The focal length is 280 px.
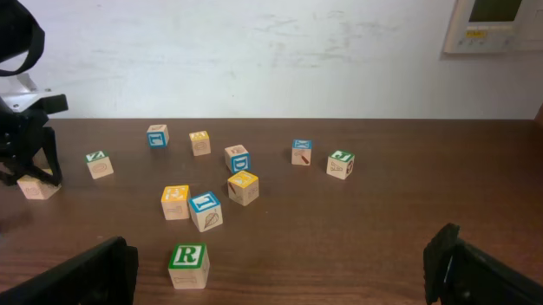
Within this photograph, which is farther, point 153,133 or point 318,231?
point 153,133

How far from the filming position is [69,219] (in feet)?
1.15

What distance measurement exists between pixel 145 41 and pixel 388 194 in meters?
0.52

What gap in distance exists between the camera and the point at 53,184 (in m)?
0.38

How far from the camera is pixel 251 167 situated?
1.490 ft

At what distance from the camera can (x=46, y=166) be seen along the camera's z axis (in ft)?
1.32

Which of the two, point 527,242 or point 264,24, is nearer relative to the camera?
point 527,242

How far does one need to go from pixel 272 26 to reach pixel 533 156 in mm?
513

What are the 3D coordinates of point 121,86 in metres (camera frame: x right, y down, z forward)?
(-0.325, -0.143, 0.599)

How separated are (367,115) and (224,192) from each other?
0.39 metres

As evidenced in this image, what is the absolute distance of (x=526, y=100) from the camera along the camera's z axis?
0.61m

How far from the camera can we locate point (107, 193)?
39.5cm

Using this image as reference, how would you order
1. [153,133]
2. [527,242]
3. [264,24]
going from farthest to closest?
1. [264,24]
2. [153,133]
3. [527,242]

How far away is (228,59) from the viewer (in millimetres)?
569

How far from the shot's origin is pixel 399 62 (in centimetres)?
57.1

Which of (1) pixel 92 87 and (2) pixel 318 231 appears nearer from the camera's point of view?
(2) pixel 318 231

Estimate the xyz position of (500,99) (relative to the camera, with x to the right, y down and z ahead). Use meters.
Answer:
(0.494, -0.115, 0.609)

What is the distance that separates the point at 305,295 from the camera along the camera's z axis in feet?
0.86

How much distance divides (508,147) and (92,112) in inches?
33.40

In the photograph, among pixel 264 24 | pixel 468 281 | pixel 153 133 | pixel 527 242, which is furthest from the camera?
pixel 264 24

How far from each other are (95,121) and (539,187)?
813 mm

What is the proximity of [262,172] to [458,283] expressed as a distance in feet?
1.20

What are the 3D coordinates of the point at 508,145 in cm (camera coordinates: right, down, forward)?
(43.6, -1.3, 51.8)
